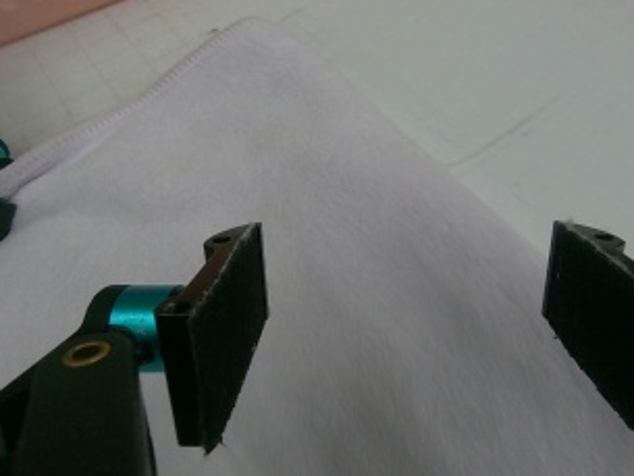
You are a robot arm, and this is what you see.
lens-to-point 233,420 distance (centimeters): 15.0
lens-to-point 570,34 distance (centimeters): 23.0
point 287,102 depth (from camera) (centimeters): 22.6
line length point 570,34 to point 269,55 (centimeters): 16.3
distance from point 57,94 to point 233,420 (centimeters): 20.0
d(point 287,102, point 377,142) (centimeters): 5.2
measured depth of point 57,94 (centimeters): 24.9
